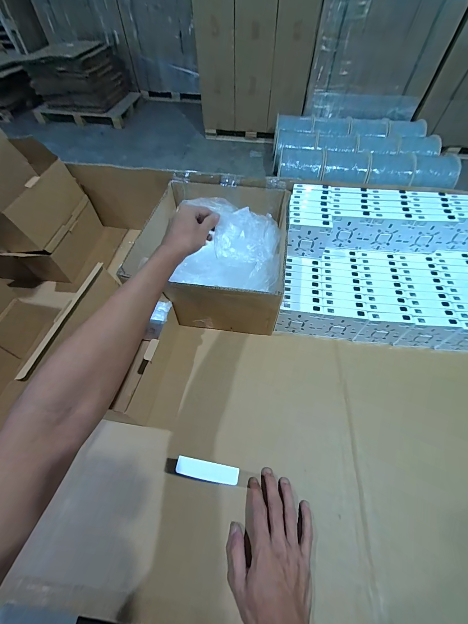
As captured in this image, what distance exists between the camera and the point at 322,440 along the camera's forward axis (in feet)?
1.440

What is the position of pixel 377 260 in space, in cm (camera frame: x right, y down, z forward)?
(32.7, -11.7, 56.3)

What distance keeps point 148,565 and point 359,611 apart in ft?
0.927

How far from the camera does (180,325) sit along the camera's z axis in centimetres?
55.6

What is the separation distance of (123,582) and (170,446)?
16.5 cm

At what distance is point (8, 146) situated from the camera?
0.542 meters

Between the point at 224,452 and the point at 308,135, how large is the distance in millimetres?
2667

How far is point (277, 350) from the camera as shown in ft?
1.793

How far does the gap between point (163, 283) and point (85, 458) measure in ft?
1.059

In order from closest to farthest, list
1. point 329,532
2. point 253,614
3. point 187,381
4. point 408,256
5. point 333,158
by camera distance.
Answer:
point 253,614
point 329,532
point 187,381
point 408,256
point 333,158

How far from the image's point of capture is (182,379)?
48.9cm

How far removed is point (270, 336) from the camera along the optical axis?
0.563 meters

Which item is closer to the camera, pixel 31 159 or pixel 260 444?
pixel 260 444

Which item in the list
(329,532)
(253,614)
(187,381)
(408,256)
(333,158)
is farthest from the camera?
(333,158)

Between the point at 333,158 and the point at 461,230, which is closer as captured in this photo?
the point at 461,230

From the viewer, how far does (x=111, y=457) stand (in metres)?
0.413

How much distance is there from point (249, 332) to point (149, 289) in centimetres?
28.5

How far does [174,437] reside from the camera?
1.417 ft

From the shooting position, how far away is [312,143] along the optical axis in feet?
7.159

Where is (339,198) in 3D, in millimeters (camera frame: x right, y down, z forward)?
(233, -251, 548)

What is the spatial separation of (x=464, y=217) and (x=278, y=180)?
396 mm

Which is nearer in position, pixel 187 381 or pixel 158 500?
pixel 158 500

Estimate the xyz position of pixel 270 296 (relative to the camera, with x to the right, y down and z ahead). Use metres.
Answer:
(0.063, -0.028, 0.431)
